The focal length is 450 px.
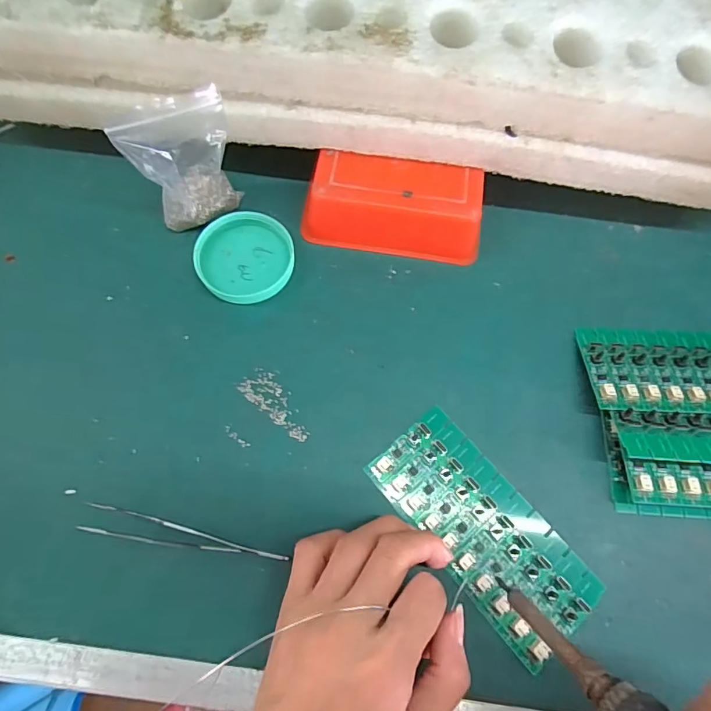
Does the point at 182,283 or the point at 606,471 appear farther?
the point at 182,283

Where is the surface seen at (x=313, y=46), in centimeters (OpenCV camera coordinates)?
(-2.3, -17.1, 24.7)

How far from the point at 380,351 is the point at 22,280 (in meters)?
0.250

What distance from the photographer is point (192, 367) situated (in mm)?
292

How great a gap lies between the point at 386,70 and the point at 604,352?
219 mm

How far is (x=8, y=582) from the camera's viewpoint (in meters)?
0.243

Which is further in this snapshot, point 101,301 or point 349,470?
point 101,301

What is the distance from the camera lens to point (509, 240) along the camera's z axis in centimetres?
32.9

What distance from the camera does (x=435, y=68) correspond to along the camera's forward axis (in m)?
0.245

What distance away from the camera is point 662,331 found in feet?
1.025

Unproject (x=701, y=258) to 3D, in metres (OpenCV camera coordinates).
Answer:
(0.257, -0.072, 0.332)

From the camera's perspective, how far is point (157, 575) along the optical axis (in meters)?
0.257

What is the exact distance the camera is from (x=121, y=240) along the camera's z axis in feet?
1.060

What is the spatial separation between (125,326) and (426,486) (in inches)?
8.68

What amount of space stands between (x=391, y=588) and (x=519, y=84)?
271mm

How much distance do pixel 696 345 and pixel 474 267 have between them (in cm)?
15.7

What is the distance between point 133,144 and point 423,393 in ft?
0.778

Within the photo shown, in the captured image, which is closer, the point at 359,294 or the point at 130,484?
the point at 130,484

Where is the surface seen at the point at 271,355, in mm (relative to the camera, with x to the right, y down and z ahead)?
(-56, 0, 296)

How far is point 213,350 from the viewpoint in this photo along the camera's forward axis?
297 mm

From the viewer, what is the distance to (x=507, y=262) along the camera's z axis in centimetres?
32.4
